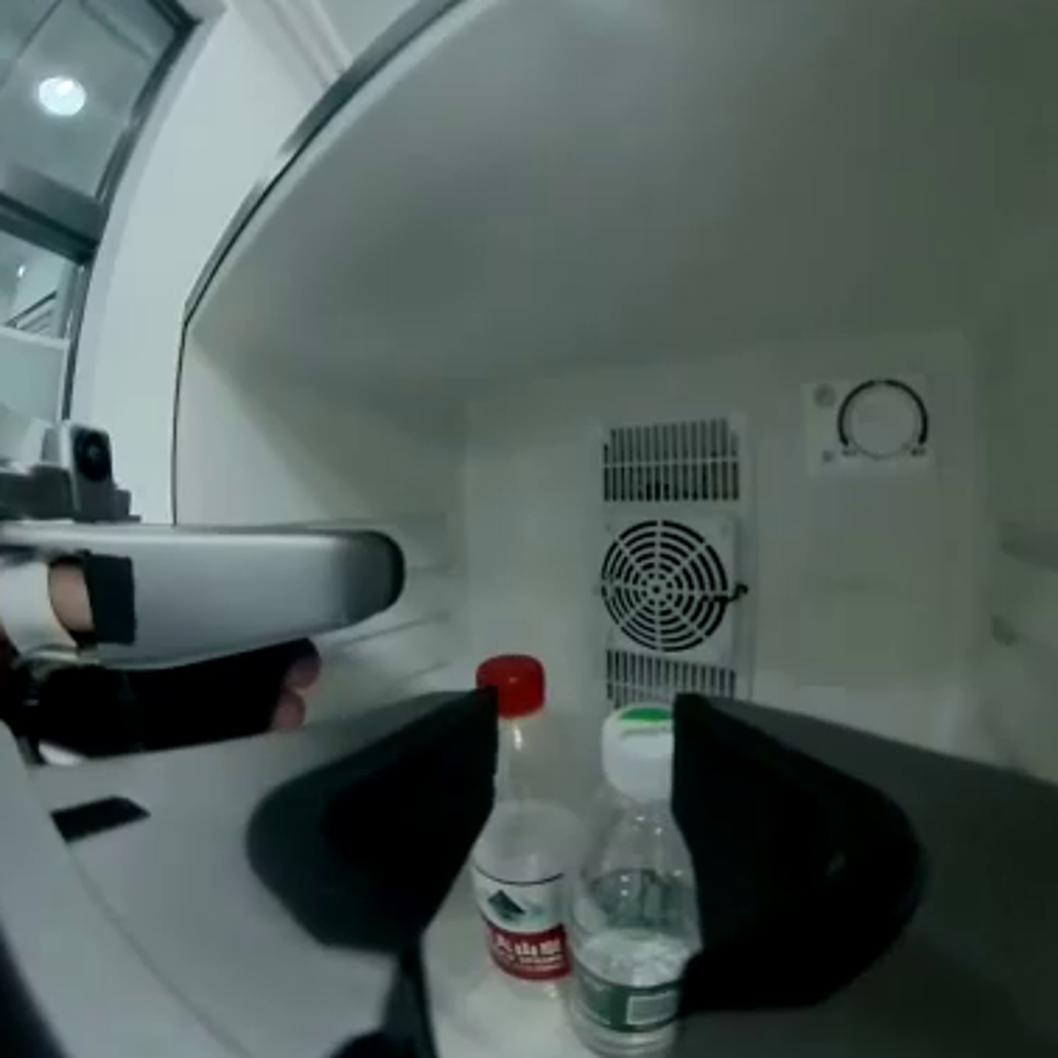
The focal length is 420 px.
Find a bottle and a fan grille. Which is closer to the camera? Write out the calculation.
Bottle: at (524, 855), depth ≈ 16.4 cm
Fan grille: at (667, 591), depth ≈ 24.0 cm
Compare the depths: 16.4 < 24.0
Answer: bottle
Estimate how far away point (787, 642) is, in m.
0.212
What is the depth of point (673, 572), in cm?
23.9
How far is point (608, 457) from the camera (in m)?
0.272
